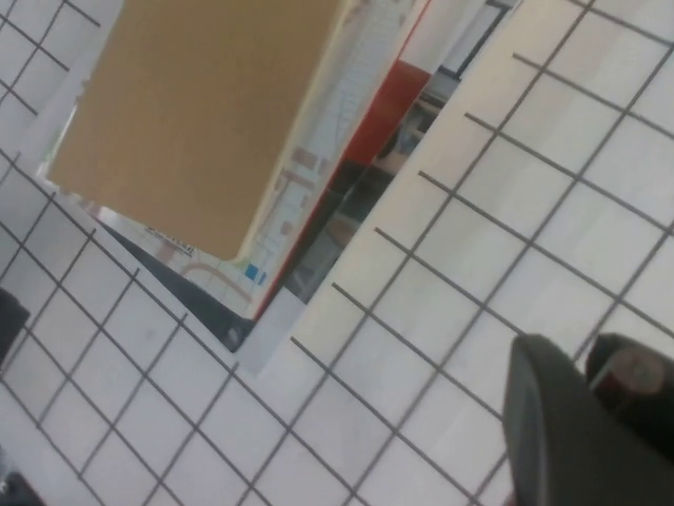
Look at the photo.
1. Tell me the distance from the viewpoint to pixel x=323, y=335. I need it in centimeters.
35.8 cm.
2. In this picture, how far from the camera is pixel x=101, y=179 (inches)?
Somewhere near 14.3 in.
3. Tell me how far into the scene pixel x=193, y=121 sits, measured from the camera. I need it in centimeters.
I'd estimate 34.4 cm.
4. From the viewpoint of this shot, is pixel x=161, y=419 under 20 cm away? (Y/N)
N
